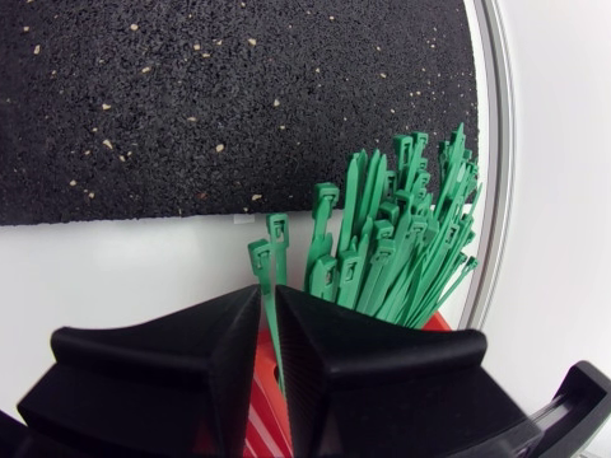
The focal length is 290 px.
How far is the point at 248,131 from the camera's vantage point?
0.533 feet

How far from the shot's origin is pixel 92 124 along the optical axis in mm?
113

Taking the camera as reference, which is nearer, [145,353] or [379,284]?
[145,353]

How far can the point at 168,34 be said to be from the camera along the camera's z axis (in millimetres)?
122

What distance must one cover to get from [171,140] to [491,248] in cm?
46.1

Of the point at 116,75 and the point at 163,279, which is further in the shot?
the point at 163,279

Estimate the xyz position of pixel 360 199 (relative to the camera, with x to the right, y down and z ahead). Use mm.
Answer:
(22, -12, 114)

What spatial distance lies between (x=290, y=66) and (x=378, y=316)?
0.159m

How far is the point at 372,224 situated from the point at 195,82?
0.121m

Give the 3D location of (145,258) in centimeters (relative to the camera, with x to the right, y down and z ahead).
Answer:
(-9.6, 1.9, 15.6)

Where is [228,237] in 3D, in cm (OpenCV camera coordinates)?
(-5.0, 0.6, 18.3)

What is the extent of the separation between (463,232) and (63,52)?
258mm

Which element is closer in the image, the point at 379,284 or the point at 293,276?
the point at 379,284

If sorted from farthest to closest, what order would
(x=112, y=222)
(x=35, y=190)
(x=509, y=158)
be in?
(x=509, y=158) > (x=112, y=222) > (x=35, y=190)

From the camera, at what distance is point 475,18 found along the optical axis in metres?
0.320

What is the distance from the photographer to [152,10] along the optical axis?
0.112m

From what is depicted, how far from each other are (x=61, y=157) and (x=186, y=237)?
3.56 inches

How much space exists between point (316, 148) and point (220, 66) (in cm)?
8.3

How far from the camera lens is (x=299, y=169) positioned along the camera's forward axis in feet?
0.614

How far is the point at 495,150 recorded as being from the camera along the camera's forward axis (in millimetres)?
373

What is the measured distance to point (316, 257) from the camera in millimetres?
111

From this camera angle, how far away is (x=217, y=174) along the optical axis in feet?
0.520

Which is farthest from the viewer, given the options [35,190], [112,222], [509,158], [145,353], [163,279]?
[509,158]
